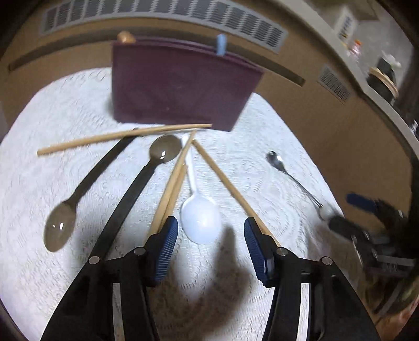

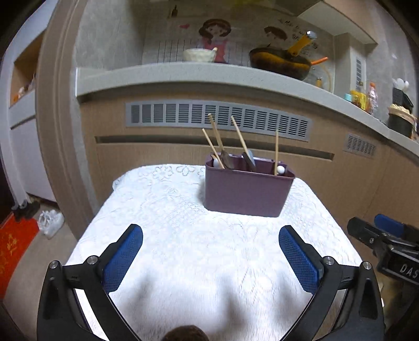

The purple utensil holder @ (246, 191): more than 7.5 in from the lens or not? Yes.
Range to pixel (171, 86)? Approximately 15.4 in.
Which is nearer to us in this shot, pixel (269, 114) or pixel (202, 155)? Pixel (269, 114).
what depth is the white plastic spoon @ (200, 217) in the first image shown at Approximately 5.3 in.
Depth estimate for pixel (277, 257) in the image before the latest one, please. Approximately 2.7 in.
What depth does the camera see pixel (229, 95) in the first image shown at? Approximately 7.3 in.
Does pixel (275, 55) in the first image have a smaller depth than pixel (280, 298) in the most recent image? No.
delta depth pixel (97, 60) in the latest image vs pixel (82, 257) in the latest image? Approximately 7.7 in.
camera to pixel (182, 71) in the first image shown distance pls Approximately 5.7 in.
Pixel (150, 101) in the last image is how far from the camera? Approximately 16.1 in.
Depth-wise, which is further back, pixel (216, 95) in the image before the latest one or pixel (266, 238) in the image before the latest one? Pixel (216, 95) in the image before the latest one.
